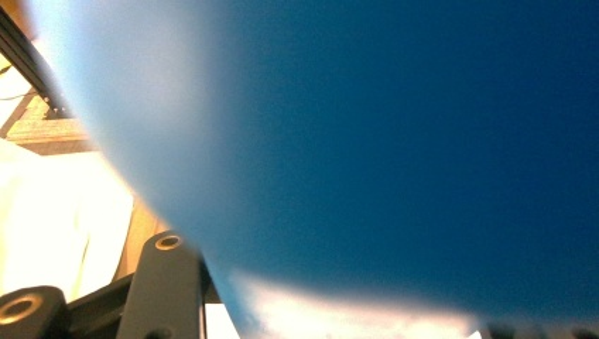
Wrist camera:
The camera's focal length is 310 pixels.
What distance is there between the spot at x=37, y=243 and the spot at x=30, y=194?
A. 7.9 centimetres B. 13.3 centimetres
Answer:
A.
how much behind the spot at x=144, y=219 is the spot at x=23, y=119
A. 96.4 centimetres B. 151.9 centimetres
Answer:
A.
Tell me: the spot at x=71, y=213 or the spot at x=37, y=243, which is nearer the camera?
A. the spot at x=71, y=213 B. the spot at x=37, y=243
Answer:
B.
Can you tell how far the spot at x=28, y=180 is from the camera?
A. 20.6 centimetres B. 11.2 centimetres C. 37.9 centimetres
Answer:
C.
Depth comparison between the spot at x=30, y=194 and the spot at x=27, y=60: which is farther?
A. the spot at x=30, y=194 B. the spot at x=27, y=60
Answer:
B.
